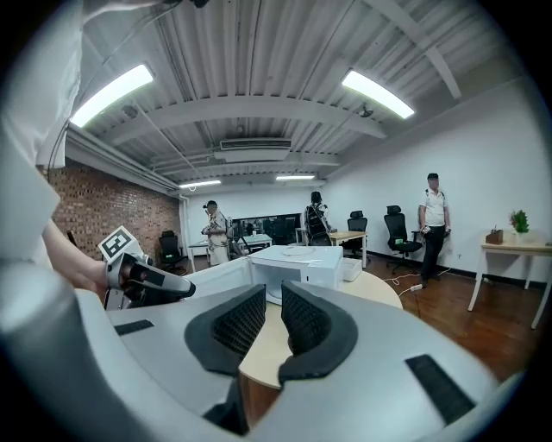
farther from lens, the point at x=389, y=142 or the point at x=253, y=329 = the point at x=389, y=142
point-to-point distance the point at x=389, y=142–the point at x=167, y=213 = 21.9ft
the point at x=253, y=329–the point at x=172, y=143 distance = 11.4ft
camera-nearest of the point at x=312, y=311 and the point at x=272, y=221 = the point at x=312, y=311
